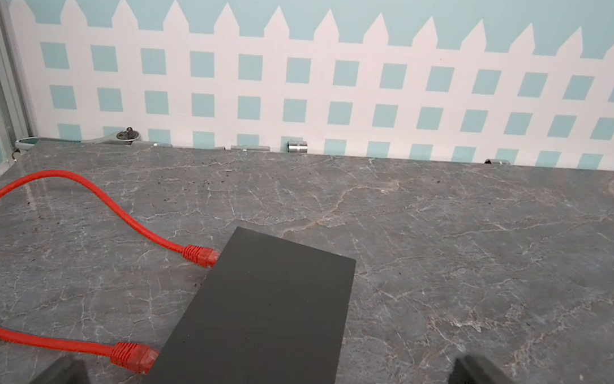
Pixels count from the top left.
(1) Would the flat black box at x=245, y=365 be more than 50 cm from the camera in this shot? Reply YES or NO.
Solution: NO
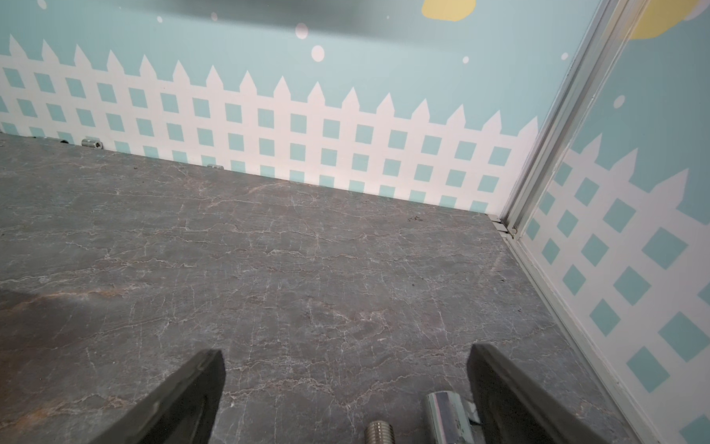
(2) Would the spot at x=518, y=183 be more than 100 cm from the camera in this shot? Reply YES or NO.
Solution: NO
